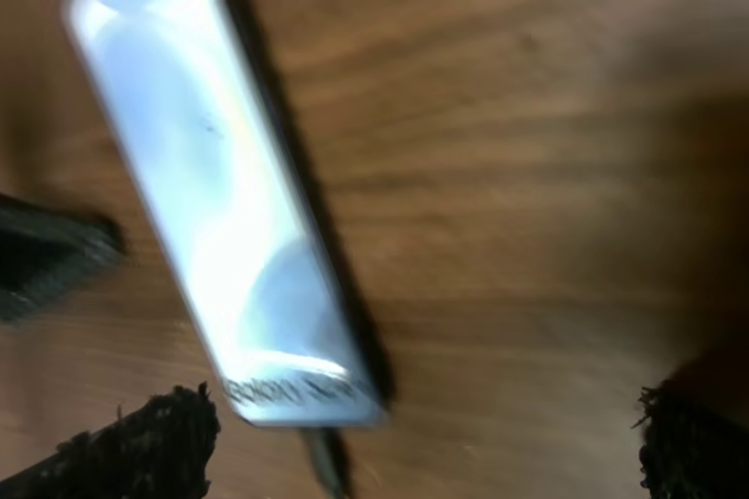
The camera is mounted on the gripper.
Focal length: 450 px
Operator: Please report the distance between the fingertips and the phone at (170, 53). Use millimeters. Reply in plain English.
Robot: Straight-line range from the fingertips to the phone at (170, 53): 123 millimeters.
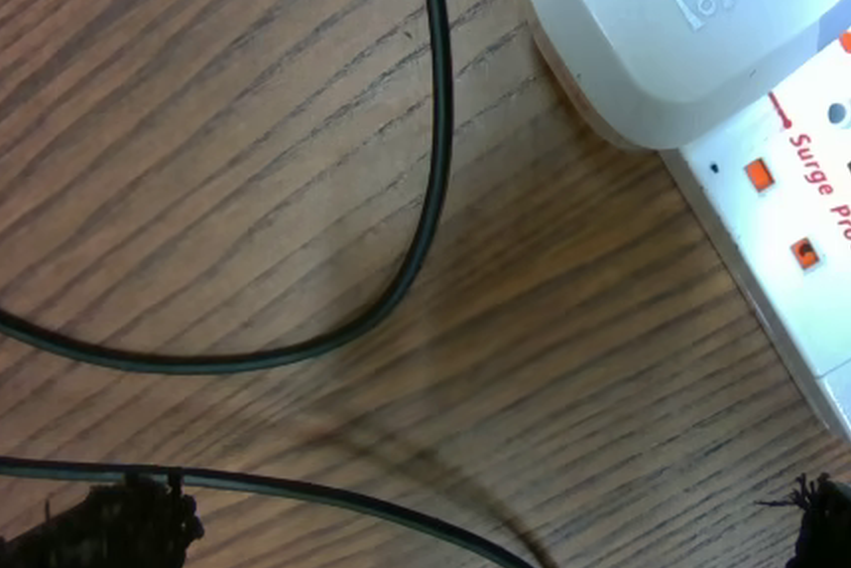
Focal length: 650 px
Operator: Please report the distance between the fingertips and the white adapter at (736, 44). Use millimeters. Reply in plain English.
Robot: Straight-line range from the fingertips to the white adapter at (736, 44): 88 millimeters.
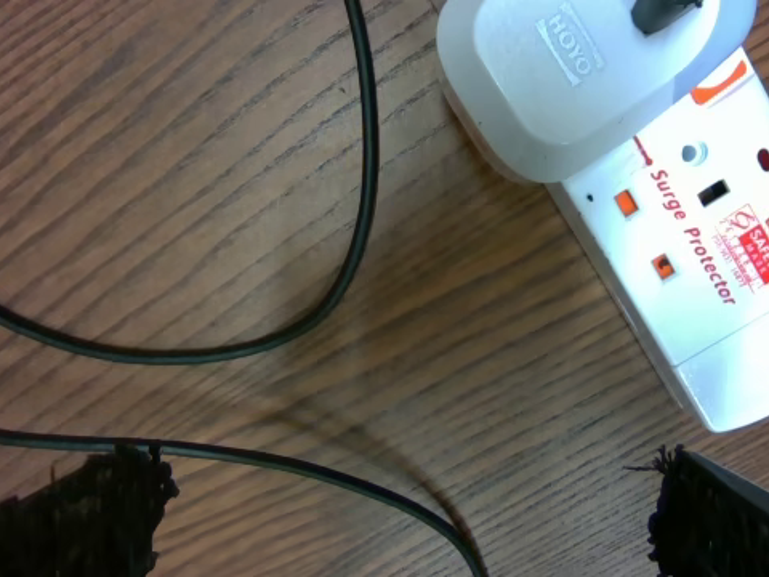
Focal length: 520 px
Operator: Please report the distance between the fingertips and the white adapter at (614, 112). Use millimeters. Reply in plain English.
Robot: Straight-line range from the fingertips to the white adapter at (614, 112): 86 millimeters.
